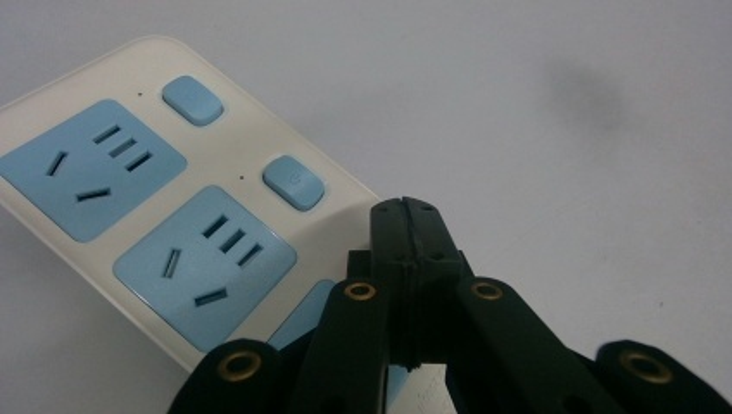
- the blue switch at (189, 97) how wide
Report lengths in inches.
- 0.5 in
- Please report the distance between the lens and the blue switch at (189, 97). Report lengths in inches.
- 4.5 in
- Can you tell how far the power strip at (194, 207) is from the camera in inches?
- 4.1 in
